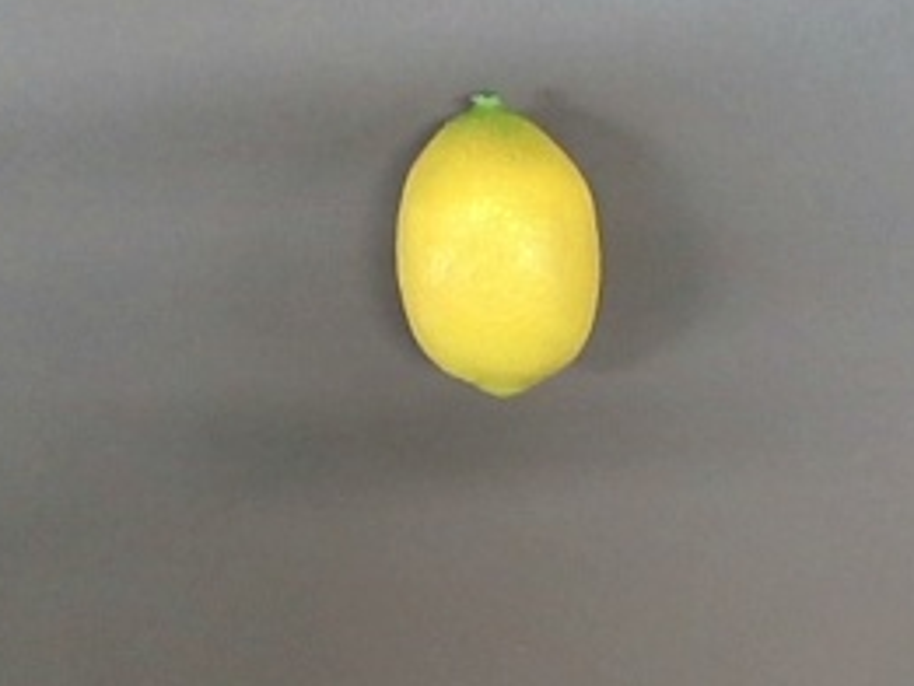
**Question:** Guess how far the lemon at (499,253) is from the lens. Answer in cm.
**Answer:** 39.1 cm

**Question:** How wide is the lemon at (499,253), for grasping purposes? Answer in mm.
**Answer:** 59 mm

